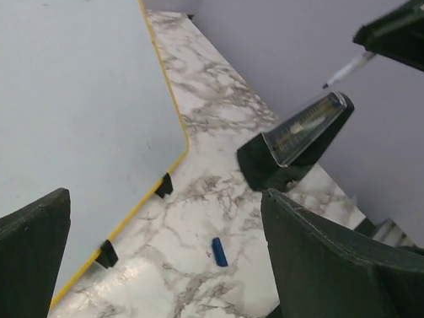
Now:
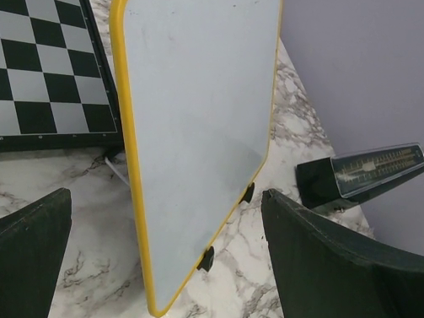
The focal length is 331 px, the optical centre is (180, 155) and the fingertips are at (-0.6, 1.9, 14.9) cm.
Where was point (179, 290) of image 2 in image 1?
[65, 288]
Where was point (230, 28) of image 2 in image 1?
[47, 24]
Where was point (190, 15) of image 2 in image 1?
out of view
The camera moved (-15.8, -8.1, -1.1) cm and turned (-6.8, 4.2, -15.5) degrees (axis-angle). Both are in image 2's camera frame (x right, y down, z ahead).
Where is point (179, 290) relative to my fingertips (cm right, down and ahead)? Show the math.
In image 1: (65, 288)
Lens distortion: small
With the camera's turn undone = (65, 288) rotated by (6.8, -4.2, 15.5) degrees = (15, 210)
Shift in x = 15 - 179 = -164 px
Pixels from centre = 15 - 180 = -165 px
Depth = (focal length * move right - pixels from centre * move ahead) / shift = (331 * (-15.8) - (-165) * (-1.1)) / (-164) = (-5229.8 - 181.5) / (-164) = -5411.3 / (-164) = 33.0 cm
Right of the camera ~ -0.2 cm
Down from the camera ~ 13.6 cm
From the fingertips = (right, down, depth) - fingertips = (-0.2, 13.6, 33.0) - (-0.6, 1.9, 14.9) = (0.4, 11.7, 18.1) cm
Is that point where the fingertips would close? no
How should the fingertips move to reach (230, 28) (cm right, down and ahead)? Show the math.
In image 1: (47, 24)
Lens distortion: small
With the camera's turn undone = (47, 24) rotated by (6.8, -4.2, 15.5) degrees = (58, -66)
Shift in x = 58 - 230 = -172 px
Pixels from centre = 58 - 180 = -122 px
Depth = (focal length * move right - pixels from centre * move ahead) / shift = (331 * (-15.8) - (-122) * (-1.1)) / (-172) = (-5229.8 - 134.2) / (-172) = -5364 / (-172) = 31.2 cm
Right of the camera = (x - centre x) * depth / focal length = (230 - 180) * 31.2 / 331 = 4.7 cm
Down from the camera = (y - centre y) * depth / focal length = (28 - 155) * 31.2 / 331 = -12.0 cm
From the fingertips = (right, down, depth) - fingertips = (4.7, -12.0, 31.2) - (-0.6, 1.9, 14.9) = (5.3, -13.9, 16.3) cm
Is that point where the fingertips would close? no
